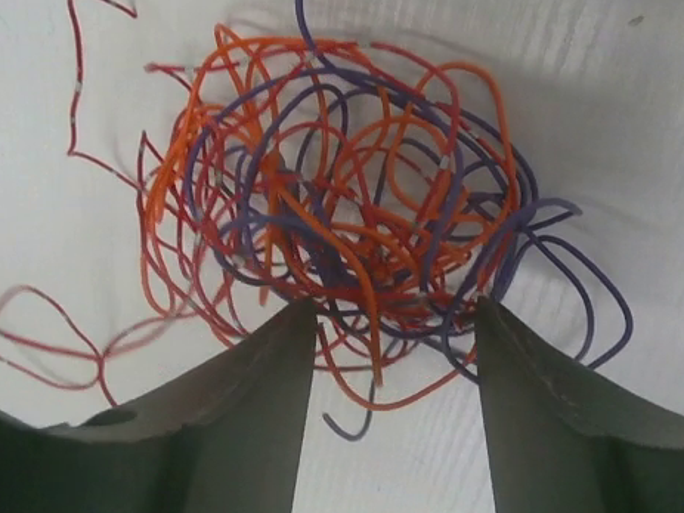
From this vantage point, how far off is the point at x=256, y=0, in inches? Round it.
about 7 inches
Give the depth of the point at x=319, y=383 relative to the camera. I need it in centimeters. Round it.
about 23 centimeters
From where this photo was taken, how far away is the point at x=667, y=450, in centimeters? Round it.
about 4 centimeters
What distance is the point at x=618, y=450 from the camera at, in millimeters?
about 54 millimeters
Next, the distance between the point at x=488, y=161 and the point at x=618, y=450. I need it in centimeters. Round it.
about 12 centimeters
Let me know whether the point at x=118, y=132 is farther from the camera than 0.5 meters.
no
